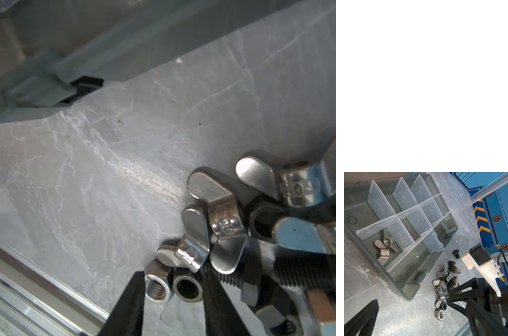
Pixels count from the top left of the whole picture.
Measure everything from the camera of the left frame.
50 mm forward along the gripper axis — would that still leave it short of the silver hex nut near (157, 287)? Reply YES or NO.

NO

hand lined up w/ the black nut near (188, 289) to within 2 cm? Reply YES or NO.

NO

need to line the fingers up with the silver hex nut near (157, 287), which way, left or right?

left

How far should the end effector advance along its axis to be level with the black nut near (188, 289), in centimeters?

2.1

